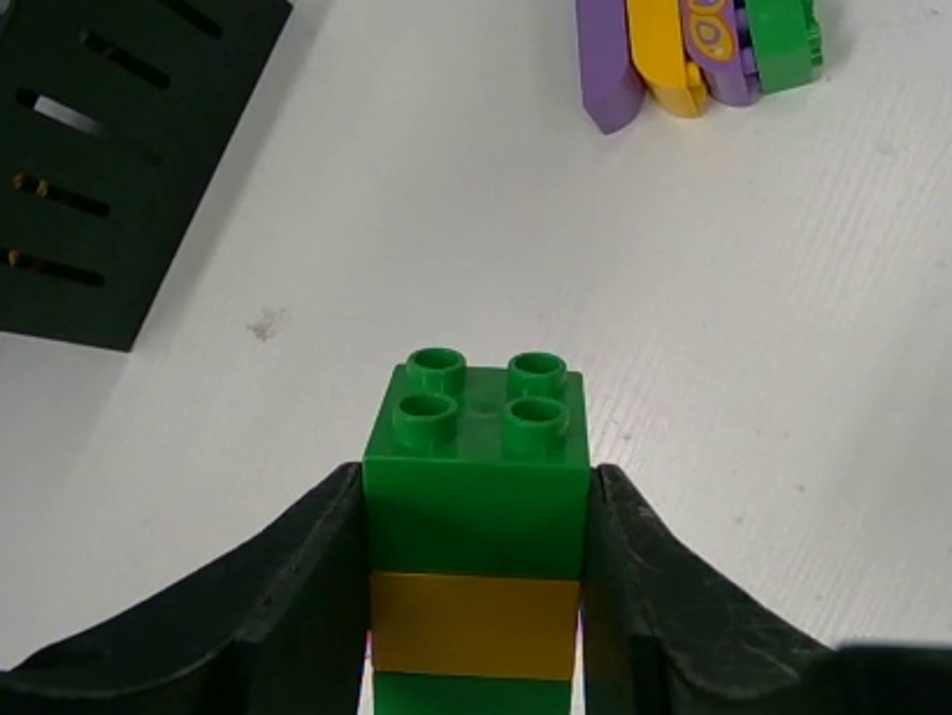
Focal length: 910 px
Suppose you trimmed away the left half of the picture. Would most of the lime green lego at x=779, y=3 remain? yes
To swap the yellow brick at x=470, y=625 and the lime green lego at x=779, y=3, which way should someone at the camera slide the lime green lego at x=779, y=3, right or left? left
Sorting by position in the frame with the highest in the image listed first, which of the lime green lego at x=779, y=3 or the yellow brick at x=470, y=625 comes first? the lime green lego
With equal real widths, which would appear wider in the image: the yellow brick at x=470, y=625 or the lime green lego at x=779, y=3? the yellow brick
